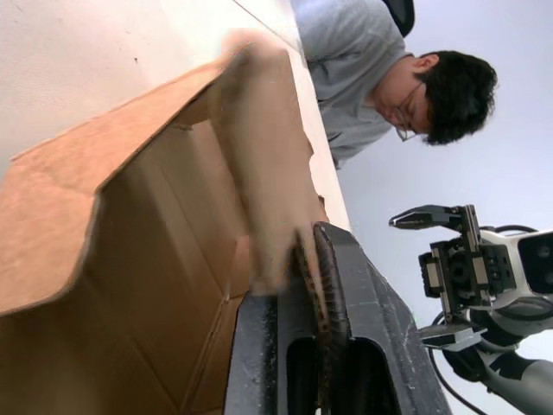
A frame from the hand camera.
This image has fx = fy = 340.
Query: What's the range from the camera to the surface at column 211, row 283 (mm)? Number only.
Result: 148
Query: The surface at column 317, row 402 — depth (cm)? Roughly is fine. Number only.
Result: 6
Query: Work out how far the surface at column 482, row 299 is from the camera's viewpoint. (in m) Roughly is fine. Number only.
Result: 0.24
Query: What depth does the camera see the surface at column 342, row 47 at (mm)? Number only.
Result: 833
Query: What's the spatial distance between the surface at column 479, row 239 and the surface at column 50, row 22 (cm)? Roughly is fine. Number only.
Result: 29
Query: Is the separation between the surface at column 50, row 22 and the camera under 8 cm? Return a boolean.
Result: false
